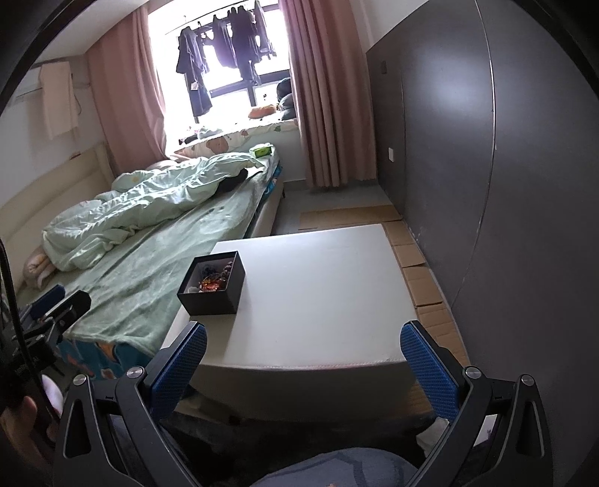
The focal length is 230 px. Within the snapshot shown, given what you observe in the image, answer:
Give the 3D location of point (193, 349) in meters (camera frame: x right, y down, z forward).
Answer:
(-0.049, 0.042, 0.091)

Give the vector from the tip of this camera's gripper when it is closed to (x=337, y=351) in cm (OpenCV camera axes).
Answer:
(4.8, 9.4, 17.3)

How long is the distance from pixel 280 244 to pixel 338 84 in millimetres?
1512

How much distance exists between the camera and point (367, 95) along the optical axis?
1.406m

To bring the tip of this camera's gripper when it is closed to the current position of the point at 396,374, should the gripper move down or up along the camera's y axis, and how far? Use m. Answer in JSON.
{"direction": "down", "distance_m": 0.134}

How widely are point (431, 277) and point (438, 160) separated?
0.517 metres

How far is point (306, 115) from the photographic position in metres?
1.512

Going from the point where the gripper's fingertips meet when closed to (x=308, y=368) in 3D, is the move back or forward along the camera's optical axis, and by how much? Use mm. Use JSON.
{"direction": "forward", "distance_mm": 156}

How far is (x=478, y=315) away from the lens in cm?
57.3

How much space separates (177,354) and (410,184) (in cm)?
131.1

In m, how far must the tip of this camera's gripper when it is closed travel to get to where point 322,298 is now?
0.267

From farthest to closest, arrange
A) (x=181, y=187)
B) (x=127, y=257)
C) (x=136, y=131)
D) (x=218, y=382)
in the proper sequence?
1. (x=136, y=131)
2. (x=181, y=187)
3. (x=127, y=257)
4. (x=218, y=382)

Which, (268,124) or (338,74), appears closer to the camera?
(338,74)

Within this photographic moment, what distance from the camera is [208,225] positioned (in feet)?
2.392

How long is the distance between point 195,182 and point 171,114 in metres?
1.696

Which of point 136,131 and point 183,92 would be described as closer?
point 136,131

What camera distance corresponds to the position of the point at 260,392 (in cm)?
35.3

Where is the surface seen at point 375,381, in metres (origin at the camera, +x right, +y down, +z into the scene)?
(0.111, 0.187, 0.302)

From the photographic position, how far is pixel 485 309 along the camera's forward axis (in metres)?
0.537

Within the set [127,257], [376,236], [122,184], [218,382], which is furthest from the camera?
[122,184]

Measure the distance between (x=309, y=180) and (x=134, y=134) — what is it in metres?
1.790

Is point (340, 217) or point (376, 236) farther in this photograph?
point (340, 217)

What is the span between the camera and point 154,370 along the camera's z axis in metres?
0.065

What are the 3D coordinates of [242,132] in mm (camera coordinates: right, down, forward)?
(-506, -1067, 1716)

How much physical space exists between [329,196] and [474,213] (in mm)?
1337

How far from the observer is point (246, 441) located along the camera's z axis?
1.721ft

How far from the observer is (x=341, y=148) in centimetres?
164.1
